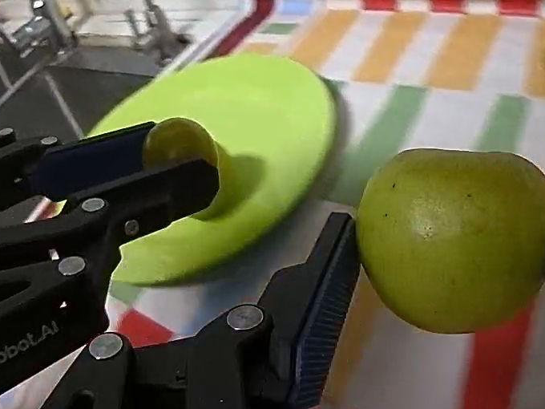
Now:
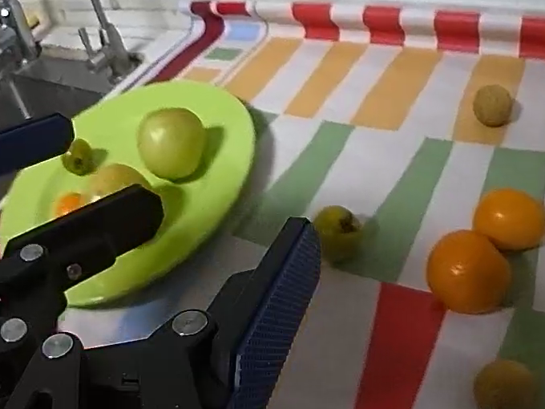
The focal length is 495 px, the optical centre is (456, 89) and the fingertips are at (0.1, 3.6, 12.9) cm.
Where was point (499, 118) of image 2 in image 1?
out of view
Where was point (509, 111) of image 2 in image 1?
out of view
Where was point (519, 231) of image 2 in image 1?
out of view
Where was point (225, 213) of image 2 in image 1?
[309, 178]
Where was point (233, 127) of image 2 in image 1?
[305, 95]
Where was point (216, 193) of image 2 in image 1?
[296, 159]
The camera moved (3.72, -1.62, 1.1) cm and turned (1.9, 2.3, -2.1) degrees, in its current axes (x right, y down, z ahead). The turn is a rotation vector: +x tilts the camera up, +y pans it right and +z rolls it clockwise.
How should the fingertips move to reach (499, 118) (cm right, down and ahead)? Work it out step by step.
In image 1: out of view, so can't triangulate
Depth by eye ≈ 33.1 cm
Right of the camera = (x - centre x) * depth / focal length = (499 - 456) * 33.1 / 495 = 2.9 cm
Down from the camera = (y - centre y) * depth / focal length = (118 - 89) * 33.1 / 495 = 1.9 cm
Offset = (right, down, depth) - fingertips = (2.9, 1.9, 33.1) - (0.1, 3.6, 12.9) = (2.8, -1.7, 20.2) cm
Between the fingers? no
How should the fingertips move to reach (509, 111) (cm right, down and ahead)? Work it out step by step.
In image 1: out of view, so can't triangulate
Depth by eye ≈ 33.2 cm
Right of the camera = (x - centre x) * depth / focal length = (509 - 456) * 33.2 / 495 = 3.6 cm
Down from the camera = (y - centre y) * depth / focal length = (111 - 89) * 33.2 / 495 = 1.5 cm
Offset = (right, down, depth) - fingertips = (3.6, 1.5, 33.2) - (0.1, 3.6, 12.9) = (3.5, -2.1, 20.3) cm
Between the fingers? no
